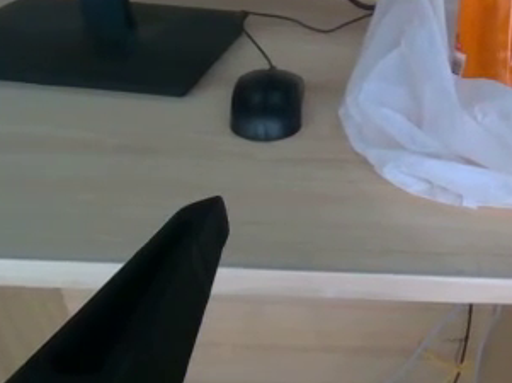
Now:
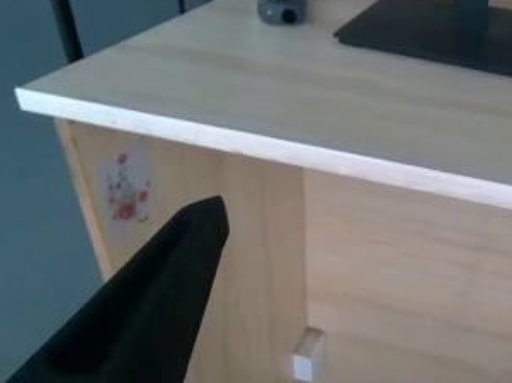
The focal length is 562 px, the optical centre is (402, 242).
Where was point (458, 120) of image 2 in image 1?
[22, 165]
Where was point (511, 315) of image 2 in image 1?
[307, 327]
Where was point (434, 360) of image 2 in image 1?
out of view
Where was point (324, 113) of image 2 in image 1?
out of view
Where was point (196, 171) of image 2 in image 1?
out of view
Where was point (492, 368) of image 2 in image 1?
[306, 382]
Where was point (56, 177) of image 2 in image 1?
out of view
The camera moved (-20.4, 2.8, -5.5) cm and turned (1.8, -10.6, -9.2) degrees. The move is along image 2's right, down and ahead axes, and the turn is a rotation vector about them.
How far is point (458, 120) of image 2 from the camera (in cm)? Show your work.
Same point in image 1: (22, 165)
Lens distortion: small
With the camera's turn undone = (22, 165) rotated by (-1.8, 10.6, 9.2) degrees = (173, 143)
Disparity in x = 173 - 458 = -285 px
Pixels from centre = 173 - 402 = -229 px
Depth = (focal length * move right - pixels from centre * move ahead) / disparity = (562 * (-20.4) - (-229) * (-5.5)) / (-285) = (-11464.8 - 1259.5) / (-285) = -12724.3 / (-285) = 44.6 cm
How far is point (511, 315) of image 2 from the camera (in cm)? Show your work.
Same point in image 1: (307, 327)
Lens distortion: small
With the camera's turn undone = (307, 327) rotated by (-1.8, 10.6, 9.2) degrees = (398, 336)
Disparity in x = 398 - 511 = -113 px
Pixels from centre = 398 - 402 = -4 px
Depth = (focal length * move right - pixels from centre * move ahead) / disparity = (562 * (-20.4) - (-4) * (-5.5)) / (-113) = (-11464.8 - 22) / (-113) = -11486.8 / (-113) = 101.7 cm
